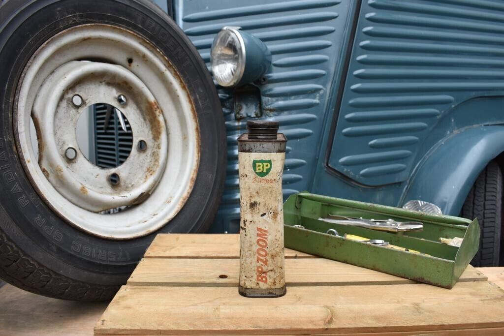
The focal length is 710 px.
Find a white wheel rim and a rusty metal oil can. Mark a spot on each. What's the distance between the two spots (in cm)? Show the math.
White wheel rim: at (144, 113), depth ≈ 170.1 cm
Rusty metal oil can: at (262, 211), depth ≈ 118.6 cm
Difference across the image ≈ 33.9 cm
Depth difference = 170.1 - 118.6 = 51.5 cm
Distance = √(difference across the image² + depth difference²) = √(33.9² + 51.5²) = 61.7 cm
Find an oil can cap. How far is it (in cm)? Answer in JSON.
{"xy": [263, 130], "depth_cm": 117.0}
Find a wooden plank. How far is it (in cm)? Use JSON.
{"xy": [294, 273], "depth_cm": 131.3}
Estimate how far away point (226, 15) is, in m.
1.755
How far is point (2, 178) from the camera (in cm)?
134.2
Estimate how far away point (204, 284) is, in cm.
126.6
